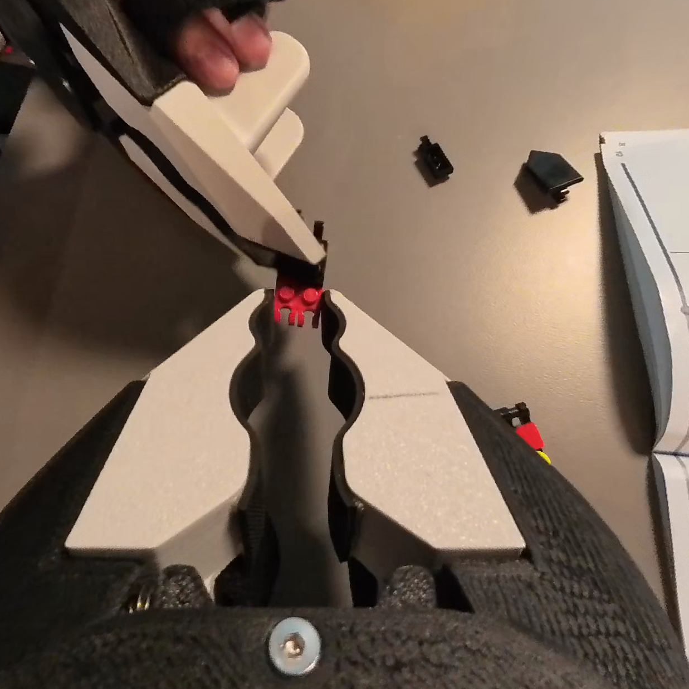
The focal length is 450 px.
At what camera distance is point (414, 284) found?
183mm

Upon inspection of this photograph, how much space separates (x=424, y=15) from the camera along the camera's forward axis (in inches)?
9.37

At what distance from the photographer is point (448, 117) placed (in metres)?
0.212

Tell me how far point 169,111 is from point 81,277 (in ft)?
0.370

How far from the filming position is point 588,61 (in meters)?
0.217

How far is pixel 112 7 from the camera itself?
0.115 meters

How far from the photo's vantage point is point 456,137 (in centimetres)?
20.8

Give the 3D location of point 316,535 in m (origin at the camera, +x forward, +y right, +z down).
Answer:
(0.153, -0.011, 0.064)

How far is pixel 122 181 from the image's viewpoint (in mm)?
216

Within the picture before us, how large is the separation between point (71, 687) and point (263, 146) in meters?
0.174

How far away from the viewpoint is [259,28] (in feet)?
0.450

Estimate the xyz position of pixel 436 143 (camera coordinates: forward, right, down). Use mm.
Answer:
(200, 38, -89)

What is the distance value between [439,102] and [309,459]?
17.5 centimetres

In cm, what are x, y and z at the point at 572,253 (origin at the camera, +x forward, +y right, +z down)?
(18.3, 8.6, -3.6)

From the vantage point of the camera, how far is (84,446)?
0.250 ft
